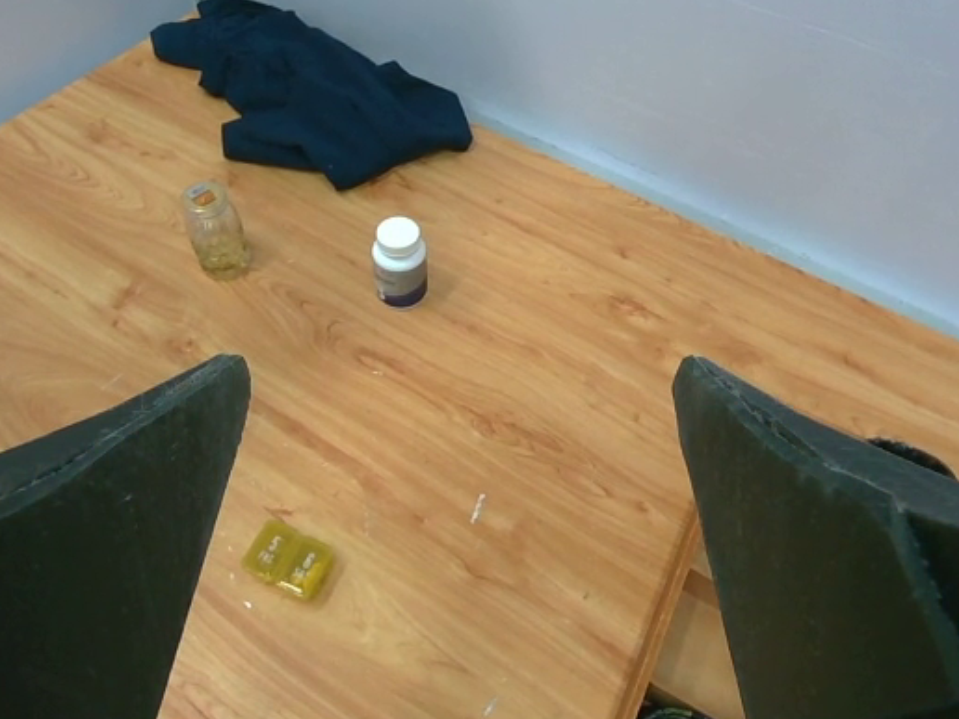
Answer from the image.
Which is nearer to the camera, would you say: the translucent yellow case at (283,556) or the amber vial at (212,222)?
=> The translucent yellow case, I think.
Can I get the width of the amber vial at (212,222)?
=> I'd estimate 5.0 cm.
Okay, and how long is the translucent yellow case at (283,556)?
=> Around 6.1 cm, longest side.
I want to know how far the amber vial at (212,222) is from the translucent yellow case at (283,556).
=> Somewhere around 31.1 cm.
